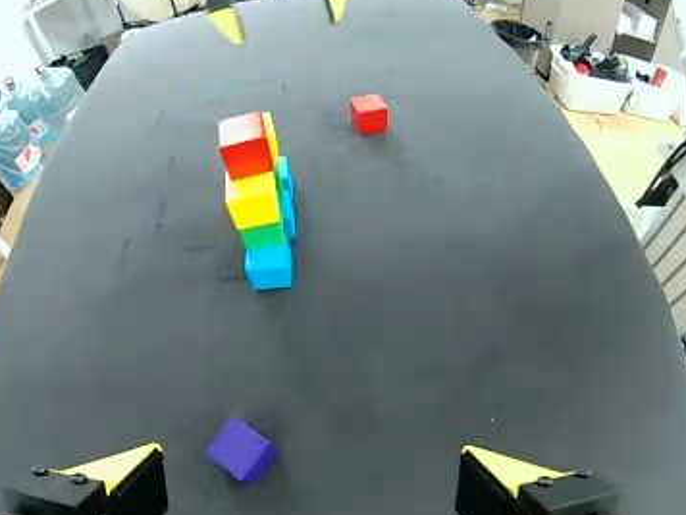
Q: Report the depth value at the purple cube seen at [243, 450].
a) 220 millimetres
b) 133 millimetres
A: a)
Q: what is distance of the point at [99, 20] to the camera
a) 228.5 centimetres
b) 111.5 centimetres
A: a)
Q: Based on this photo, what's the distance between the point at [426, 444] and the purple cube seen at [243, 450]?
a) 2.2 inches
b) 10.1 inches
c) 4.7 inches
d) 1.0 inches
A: c)
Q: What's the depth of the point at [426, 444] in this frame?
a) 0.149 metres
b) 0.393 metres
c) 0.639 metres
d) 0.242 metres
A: d)
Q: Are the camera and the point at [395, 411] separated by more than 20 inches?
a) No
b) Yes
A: a)
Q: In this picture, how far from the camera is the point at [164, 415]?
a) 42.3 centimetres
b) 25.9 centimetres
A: b)
